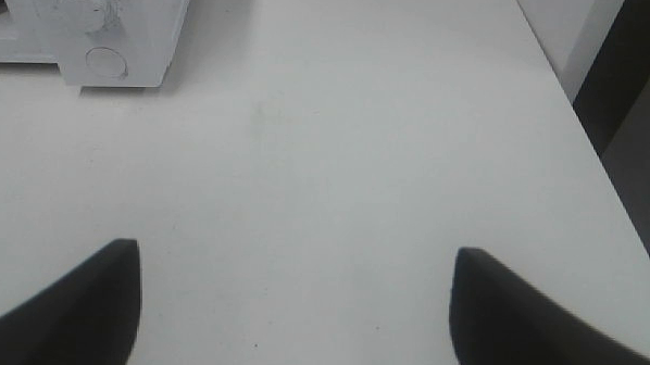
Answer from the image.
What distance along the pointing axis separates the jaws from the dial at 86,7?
35.4 cm.
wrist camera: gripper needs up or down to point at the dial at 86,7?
Up.
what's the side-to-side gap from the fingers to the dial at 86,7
16.7 cm left.
